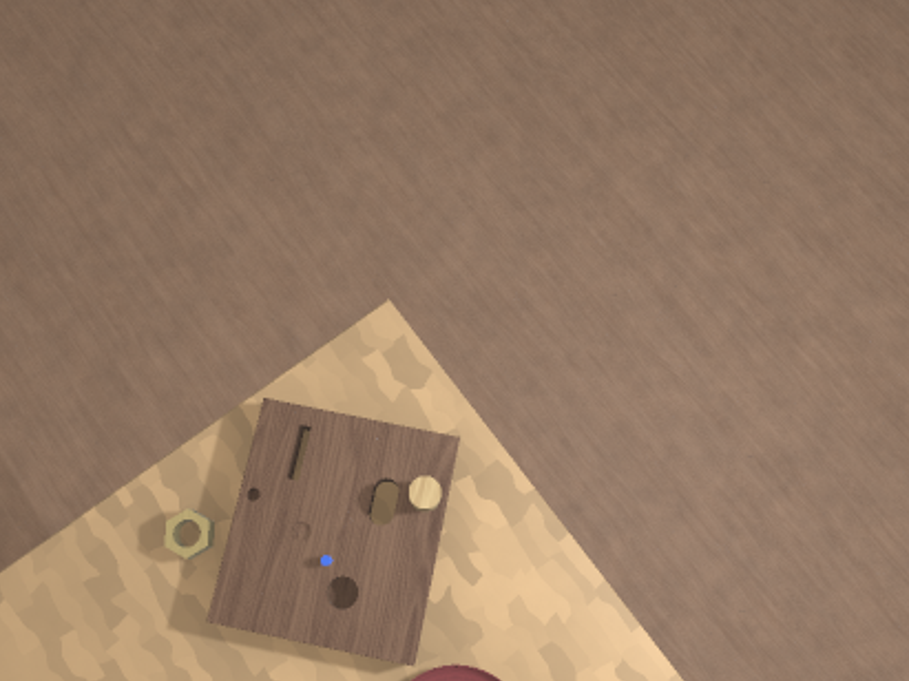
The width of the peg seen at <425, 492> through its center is 3 cm.
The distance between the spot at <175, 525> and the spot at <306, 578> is 13 cm.
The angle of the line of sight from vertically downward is 16°.
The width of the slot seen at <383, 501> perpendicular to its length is 2 cm.
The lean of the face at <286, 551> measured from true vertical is 89°.
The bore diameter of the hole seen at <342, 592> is 3 cm.
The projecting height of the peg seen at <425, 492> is 4 cm.
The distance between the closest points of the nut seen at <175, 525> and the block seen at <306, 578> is 2 cm.
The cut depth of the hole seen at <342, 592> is 2 cm.
